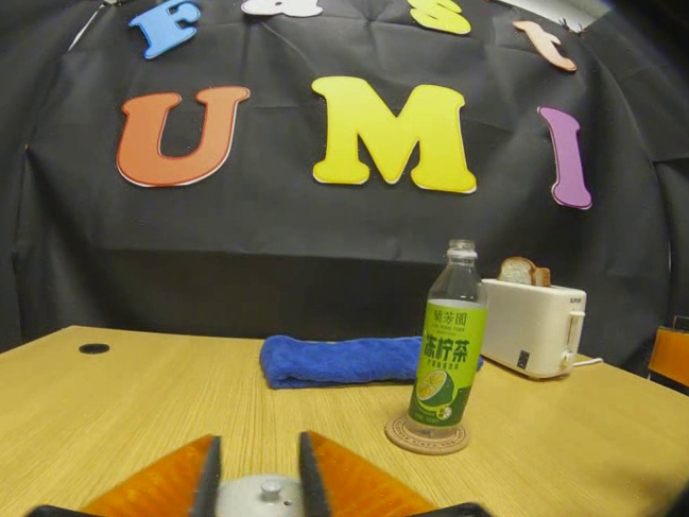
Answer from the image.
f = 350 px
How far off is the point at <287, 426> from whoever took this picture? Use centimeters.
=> The depth is 29.9 cm.
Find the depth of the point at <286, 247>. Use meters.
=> 0.648 m from the camera.
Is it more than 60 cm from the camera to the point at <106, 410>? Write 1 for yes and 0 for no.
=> 0
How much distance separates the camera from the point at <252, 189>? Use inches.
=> I'd say 25.8 in.
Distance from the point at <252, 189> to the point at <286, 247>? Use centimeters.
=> That's roughly 15.4 cm.
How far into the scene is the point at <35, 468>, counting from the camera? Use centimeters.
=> Looks like 12.3 cm.
